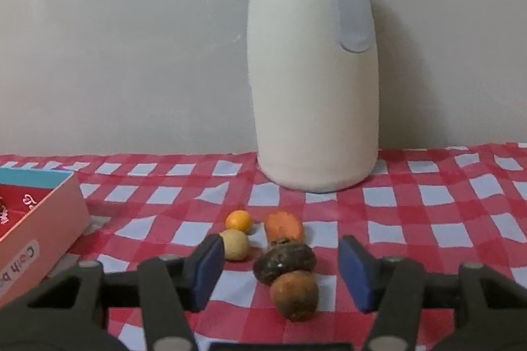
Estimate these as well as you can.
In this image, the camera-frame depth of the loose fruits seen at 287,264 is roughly 22.2 cm.
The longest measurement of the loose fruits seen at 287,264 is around 4.1 cm.
